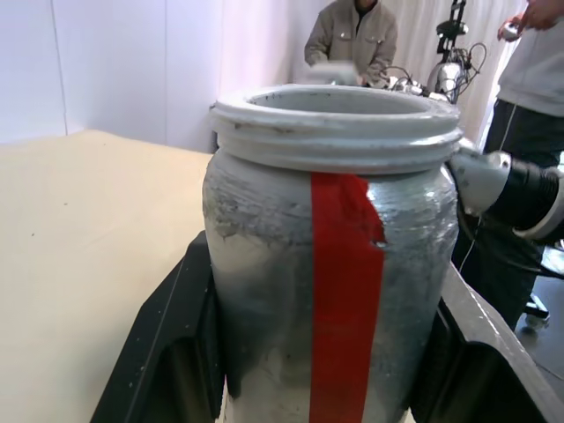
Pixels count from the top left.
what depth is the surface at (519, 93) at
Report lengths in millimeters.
947
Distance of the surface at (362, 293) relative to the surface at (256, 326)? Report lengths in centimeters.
2.0
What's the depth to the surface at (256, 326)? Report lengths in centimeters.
6.1
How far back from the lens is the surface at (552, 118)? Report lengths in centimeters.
91.9
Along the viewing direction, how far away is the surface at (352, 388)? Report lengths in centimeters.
6.2
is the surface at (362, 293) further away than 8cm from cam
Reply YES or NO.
NO
